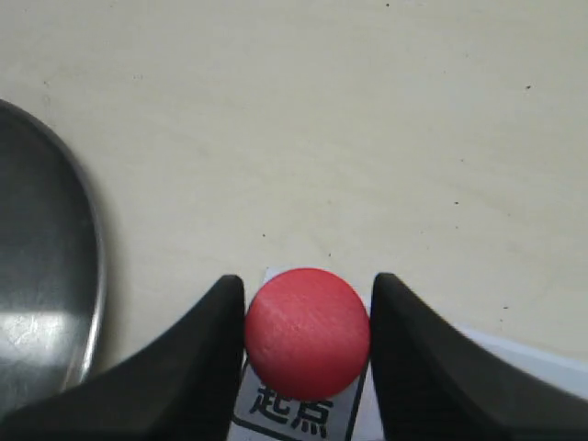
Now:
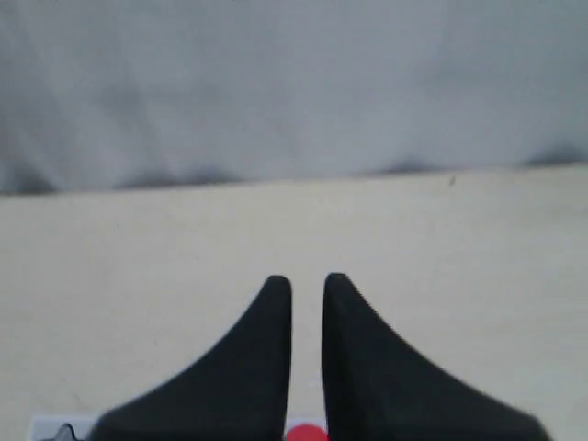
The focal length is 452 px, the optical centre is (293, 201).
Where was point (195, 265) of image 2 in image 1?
[520, 112]
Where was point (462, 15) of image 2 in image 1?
out of view
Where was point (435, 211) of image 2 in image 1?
out of view
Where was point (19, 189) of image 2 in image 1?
out of view
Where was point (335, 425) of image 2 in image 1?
on the gripper
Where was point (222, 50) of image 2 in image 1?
out of view
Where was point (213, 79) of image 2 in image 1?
out of view
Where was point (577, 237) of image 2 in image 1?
out of view
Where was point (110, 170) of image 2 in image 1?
out of view
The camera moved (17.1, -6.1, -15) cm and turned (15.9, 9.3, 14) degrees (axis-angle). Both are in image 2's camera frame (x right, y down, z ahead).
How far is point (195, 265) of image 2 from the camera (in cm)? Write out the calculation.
In image 1: (520, 112)
Lens distortion: small
Corrected for the turn = (520, 112) rotated by (-15.9, -9.3, -14) degrees = (419, 200)
Disparity in x = 419 - 195 = 224 px
Pixels from centre = 419 - 293 = 126 px
Depth = (focal length * move right - pixels from centre * move ahead) / disparity = (452 * 17.1 - 126 * (-15)) / 224 = (7729.2 - (-1890)) / 224 = 9619.2 / 224 = 42.9 cm
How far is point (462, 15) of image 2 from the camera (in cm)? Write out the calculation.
In image 1: out of view, so can't triangulate
Estimated depth ~ 35.0 cm
